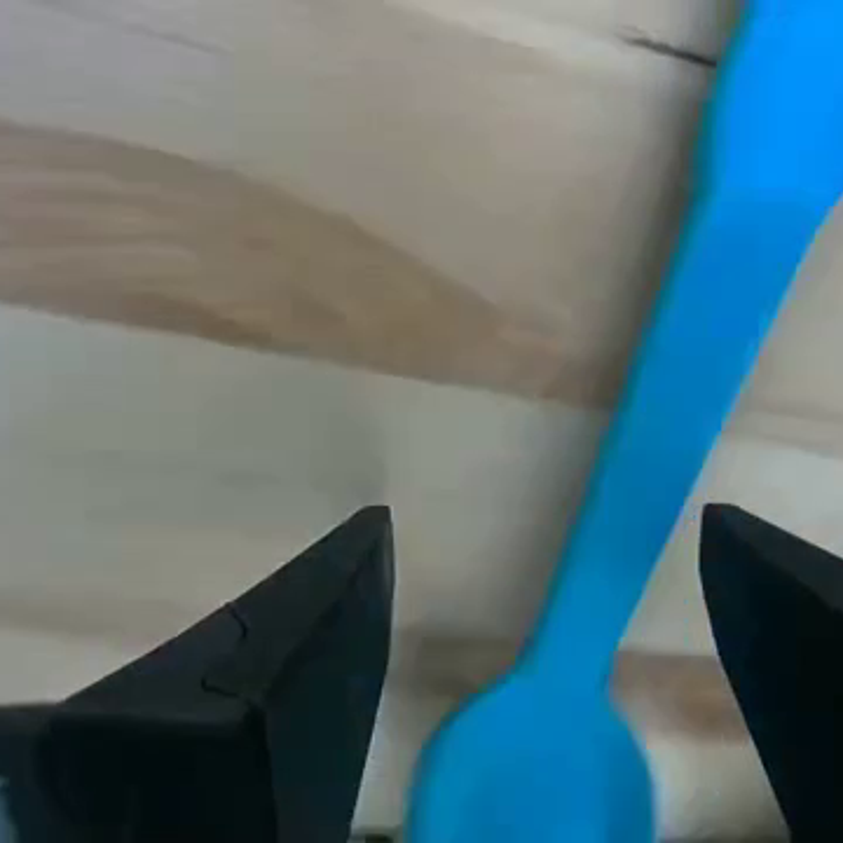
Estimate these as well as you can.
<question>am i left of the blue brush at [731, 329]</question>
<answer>yes</answer>
